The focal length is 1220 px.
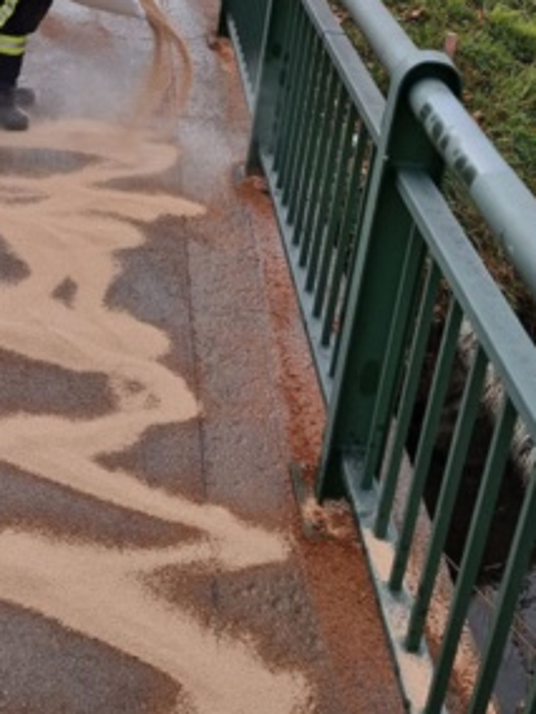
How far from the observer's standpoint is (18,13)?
15.6 ft

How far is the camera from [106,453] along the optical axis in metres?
3.01

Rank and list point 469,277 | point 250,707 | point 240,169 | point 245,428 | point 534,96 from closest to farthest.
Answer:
point 469,277 → point 250,707 → point 245,428 → point 240,169 → point 534,96

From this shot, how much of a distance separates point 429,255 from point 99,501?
101 cm

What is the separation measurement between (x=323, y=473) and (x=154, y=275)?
1181mm

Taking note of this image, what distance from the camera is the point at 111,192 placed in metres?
4.34

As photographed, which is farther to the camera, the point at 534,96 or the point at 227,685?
the point at 534,96

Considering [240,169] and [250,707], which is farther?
[240,169]

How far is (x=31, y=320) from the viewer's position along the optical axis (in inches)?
137

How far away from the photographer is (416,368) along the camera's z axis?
2.34 meters

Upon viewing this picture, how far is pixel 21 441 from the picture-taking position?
2.98 meters

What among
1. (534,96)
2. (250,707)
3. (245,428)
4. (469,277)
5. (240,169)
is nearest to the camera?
(469,277)

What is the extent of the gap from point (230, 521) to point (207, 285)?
1.15m

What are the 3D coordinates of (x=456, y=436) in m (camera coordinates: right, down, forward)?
(0.31, 0.13, 2.12)

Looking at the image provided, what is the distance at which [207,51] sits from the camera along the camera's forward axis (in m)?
5.99

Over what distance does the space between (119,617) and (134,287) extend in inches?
56.4

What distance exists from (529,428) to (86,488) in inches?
56.4

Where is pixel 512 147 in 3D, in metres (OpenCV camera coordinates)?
(1.42, -1.23, 7.19)

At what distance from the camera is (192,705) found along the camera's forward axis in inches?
93.3

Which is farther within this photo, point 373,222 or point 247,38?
point 247,38

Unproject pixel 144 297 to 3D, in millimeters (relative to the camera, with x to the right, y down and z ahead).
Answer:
(-375, -180, 3719)

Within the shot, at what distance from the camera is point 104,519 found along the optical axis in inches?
110

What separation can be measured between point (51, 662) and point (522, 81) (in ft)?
20.3
